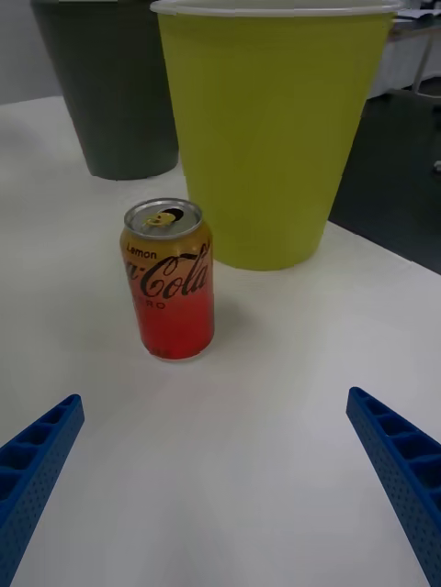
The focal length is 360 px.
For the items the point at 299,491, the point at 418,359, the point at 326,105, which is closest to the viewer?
the point at 299,491

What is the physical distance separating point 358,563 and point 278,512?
0.162 feet

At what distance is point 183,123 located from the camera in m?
0.331

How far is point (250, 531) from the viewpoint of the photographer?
0.214m

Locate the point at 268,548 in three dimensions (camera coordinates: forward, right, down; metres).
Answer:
(0.208, 0.030, 0.147)

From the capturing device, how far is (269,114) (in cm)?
27.8

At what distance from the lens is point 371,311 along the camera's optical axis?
0.353m

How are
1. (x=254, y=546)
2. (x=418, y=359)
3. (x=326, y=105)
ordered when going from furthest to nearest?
(x=418, y=359) → (x=326, y=105) → (x=254, y=546)

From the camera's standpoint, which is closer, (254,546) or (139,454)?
(254,546)

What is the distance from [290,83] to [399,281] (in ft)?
0.775

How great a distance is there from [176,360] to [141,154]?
1.265ft

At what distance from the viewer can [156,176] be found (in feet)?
1.959

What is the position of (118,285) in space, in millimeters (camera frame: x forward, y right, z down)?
(387, -106, -12)

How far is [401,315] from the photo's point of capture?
0.347 metres

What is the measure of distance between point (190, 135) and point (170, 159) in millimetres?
289

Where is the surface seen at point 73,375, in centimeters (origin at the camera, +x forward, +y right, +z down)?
(29.8, -11.8, 6.6)

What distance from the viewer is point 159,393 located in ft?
0.939

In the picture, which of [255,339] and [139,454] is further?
[255,339]

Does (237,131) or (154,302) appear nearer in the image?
(154,302)

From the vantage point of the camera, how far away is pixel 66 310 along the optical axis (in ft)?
1.171

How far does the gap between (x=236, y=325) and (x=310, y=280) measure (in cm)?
10.5

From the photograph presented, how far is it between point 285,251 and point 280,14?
210 millimetres

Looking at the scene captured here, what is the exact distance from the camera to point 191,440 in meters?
0.257
